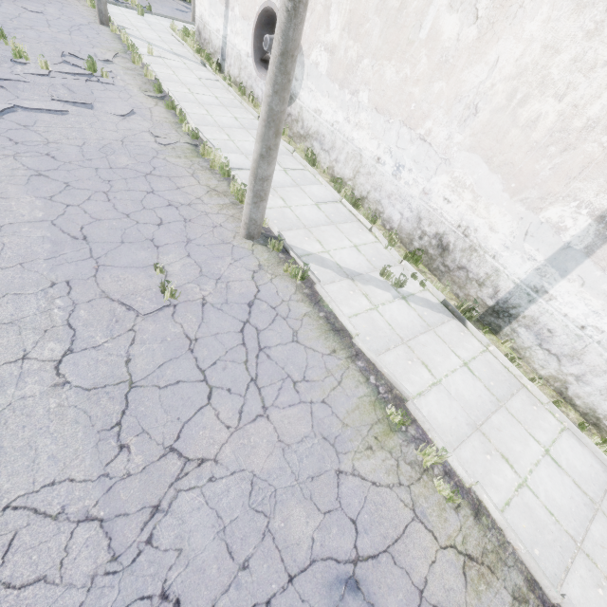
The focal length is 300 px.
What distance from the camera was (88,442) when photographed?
3758mm

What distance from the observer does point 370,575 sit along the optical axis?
369cm

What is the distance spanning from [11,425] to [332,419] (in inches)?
164

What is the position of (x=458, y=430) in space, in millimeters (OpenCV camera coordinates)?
(2740, 2237, 5363)

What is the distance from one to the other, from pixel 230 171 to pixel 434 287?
21.4 feet

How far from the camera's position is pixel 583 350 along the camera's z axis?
6207mm

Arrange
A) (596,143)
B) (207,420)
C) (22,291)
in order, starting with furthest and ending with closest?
(596,143)
(22,291)
(207,420)

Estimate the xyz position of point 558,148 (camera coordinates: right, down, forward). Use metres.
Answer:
(4.85, -2.96, 5.79)

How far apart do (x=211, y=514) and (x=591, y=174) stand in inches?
323

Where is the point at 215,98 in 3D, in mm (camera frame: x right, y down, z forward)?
(-3713, -8690, 12844)

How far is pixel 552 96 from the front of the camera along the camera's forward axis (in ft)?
18.6

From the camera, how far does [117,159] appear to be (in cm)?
787

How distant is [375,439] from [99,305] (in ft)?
16.4

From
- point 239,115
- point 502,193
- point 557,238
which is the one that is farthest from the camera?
point 239,115

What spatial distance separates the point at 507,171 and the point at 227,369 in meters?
7.04

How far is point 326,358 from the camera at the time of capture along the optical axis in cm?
561

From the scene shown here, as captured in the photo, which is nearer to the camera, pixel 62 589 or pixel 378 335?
pixel 62 589

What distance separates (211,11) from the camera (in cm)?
1480

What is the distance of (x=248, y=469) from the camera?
407 cm

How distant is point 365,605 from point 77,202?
840 centimetres

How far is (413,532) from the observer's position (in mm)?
4129

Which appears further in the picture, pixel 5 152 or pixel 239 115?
pixel 239 115

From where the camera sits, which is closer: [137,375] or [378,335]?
[137,375]
